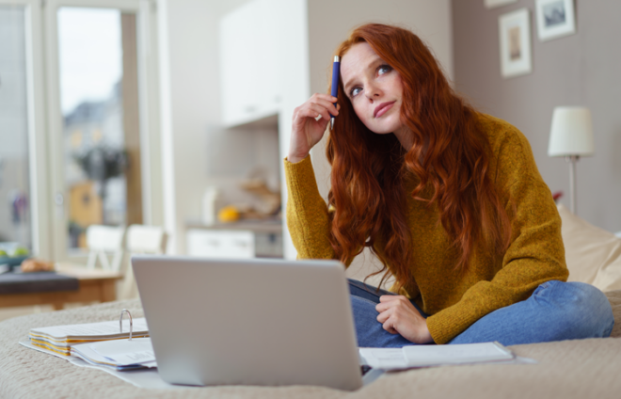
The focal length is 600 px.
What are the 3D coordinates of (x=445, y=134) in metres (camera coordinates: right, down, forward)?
(0.29, -0.14, 1.28)

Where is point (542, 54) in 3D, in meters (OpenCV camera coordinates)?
(1.20, -0.75, 3.10)

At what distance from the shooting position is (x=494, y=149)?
125cm

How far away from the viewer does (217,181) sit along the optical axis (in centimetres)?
452

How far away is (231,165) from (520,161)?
3.51 metres

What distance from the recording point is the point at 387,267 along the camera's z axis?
1.53m

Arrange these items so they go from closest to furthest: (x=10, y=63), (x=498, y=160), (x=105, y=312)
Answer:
(x=498, y=160), (x=105, y=312), (x=10, y=63)

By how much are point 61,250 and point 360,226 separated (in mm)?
3544

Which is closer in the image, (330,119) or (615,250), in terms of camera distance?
(330,119)

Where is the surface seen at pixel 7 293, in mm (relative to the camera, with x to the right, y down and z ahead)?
(-1090, 337, 2166)

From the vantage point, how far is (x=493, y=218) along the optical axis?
4.01 feet

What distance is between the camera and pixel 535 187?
1.18m

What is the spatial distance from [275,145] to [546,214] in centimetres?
357

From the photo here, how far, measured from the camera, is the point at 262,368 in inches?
29.9

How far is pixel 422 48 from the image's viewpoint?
4.44 feet

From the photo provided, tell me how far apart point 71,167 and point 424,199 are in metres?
3.69

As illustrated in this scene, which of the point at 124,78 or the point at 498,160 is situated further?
the point at 124,78

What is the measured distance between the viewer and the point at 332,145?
4.88 feet

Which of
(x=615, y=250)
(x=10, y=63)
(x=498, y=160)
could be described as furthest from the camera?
(x=10, y=63)

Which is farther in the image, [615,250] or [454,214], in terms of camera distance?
[615,250]

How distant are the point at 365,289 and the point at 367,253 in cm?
84

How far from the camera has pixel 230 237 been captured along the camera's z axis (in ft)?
12.5

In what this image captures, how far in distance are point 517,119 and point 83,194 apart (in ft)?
10.1
